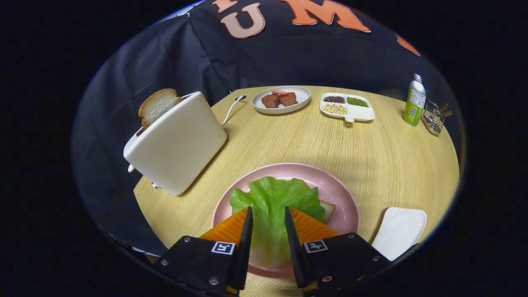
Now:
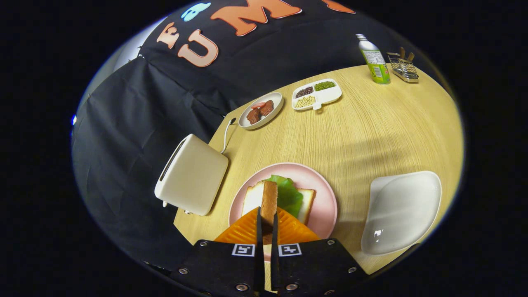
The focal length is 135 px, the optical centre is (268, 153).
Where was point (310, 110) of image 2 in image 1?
[338, 119]
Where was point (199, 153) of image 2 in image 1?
[198, 115]
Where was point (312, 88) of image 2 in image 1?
[343, 99]
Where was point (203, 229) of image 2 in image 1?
[169, 212]
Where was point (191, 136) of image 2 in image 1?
[198, 94]
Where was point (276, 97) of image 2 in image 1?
[301, 92]
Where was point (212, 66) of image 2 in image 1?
[246, 40]
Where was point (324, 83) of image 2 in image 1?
[357, 99]
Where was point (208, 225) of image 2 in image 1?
[176, 209]
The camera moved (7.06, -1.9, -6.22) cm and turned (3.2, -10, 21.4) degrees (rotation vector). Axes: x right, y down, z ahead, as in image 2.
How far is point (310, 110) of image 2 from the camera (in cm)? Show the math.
Match in image 1: (338, 119)
Lens distortion: too large to triangulate
Depth by eye ≈ 33.9 cm
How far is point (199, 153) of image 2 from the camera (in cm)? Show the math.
Match in image 1: (198, 115)
Lens distortion: too large to triangulate
Depth by eye ≈ 32.9 cm
